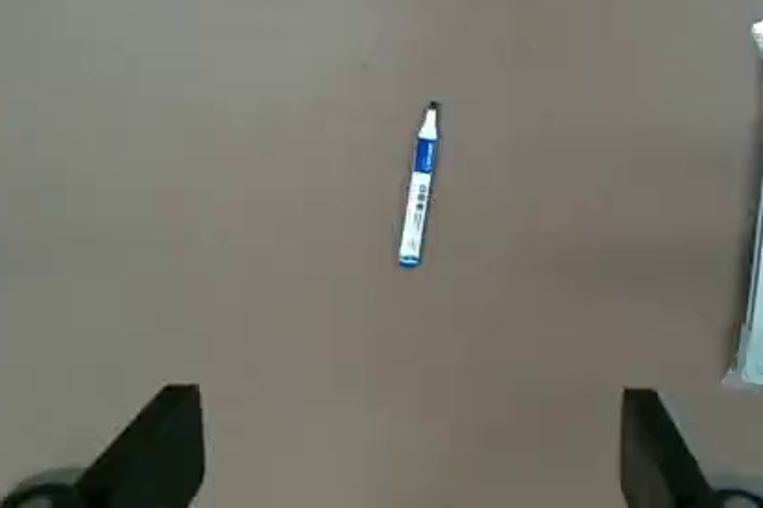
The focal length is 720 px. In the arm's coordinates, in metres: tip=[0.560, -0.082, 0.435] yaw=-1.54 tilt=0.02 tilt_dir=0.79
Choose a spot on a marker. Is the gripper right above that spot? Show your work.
Marker: at (420, 187)
Going straight down, the gripper lands at: (462, 171)
Error right in the image ≈ -0.033 m
Error up in the image ≈ -0.012 m
Image right, in the arm's axes = (cos(yaw), sin(yaw)) = (cos(-1.54), sin(-1.54)) = (0.031, -1.000)
Image up, in the arm's axes = (-sin(yaw), cos(yaw)) = (1.000, 0.031)
Move = error right * image right + error up * image up = -0.033 * (0.031, -1.000) + (-0.012) * (1.000, 0.031) = (-0.013, 0.033) m
New position = tip + move = (0.560, -0.082) + (-0.013, 0.033) = (0.547, -0.049) m
Distance to move = sqrt((-0.013)^2 + 0.033^2) = 0.035 m
Lined up (within 0.02 m)? 0.035 >= 0.02, so no
